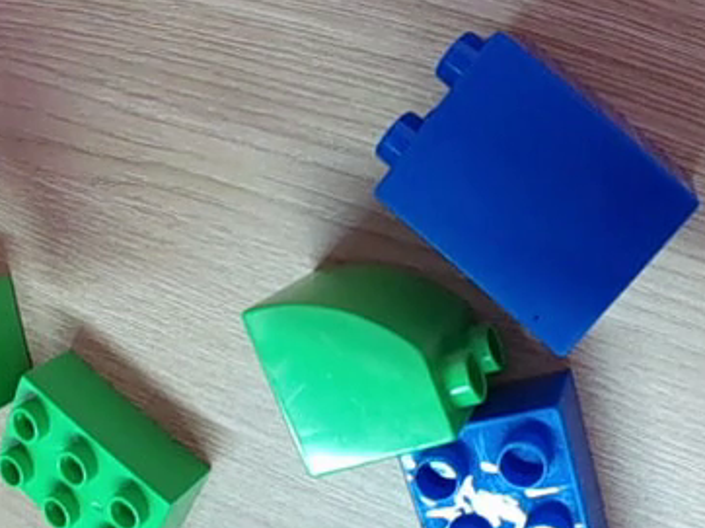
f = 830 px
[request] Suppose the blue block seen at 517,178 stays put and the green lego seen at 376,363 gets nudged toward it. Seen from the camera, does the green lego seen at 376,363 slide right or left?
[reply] right
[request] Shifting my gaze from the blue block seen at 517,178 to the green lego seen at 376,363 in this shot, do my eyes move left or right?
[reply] left
